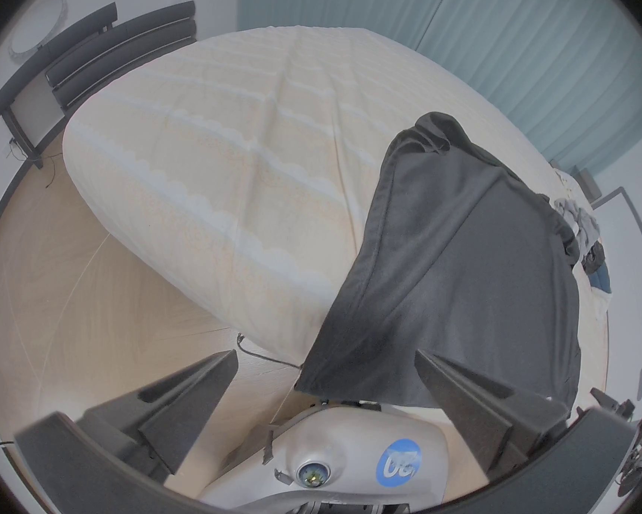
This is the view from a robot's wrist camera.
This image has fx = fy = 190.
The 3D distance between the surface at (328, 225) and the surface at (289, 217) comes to 3.0 centimeters.
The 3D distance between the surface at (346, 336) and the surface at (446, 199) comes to 17.4 centimeters.
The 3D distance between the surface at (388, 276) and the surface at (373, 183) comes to 9.1 centimeters.
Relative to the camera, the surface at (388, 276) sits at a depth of 13.5 centimeters.
